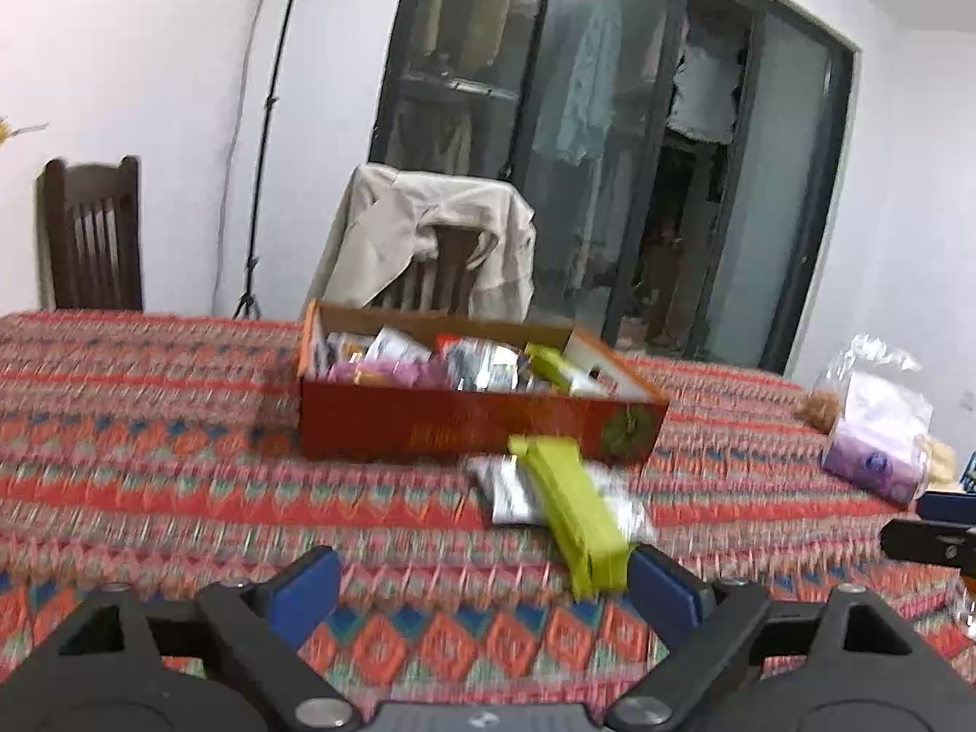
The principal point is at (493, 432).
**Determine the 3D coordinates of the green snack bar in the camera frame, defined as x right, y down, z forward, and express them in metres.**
0.057, 0.059, 0.349

